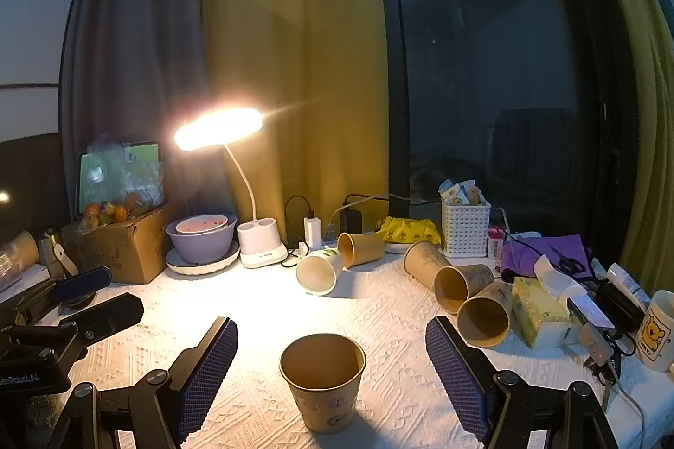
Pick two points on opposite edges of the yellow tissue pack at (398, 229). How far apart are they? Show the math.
True span ~ 13.7 cm
Opposite edges: (377, 228), (439, 232)
Span in the image = sqrt((439 - 377)**2 + (232 - 228)**2) = 62 px
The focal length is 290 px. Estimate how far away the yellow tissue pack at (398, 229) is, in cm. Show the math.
Distance = focal length * true span / span in the image = 290 * 13.7 / 62 = 64.1 cm
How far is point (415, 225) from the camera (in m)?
0.599
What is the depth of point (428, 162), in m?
0.688
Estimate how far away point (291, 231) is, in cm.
66.8
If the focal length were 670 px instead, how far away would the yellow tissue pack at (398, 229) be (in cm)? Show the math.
Distance = focal length * true span / span in the image = 670 * 13.7 / 62 = 148.0 cm
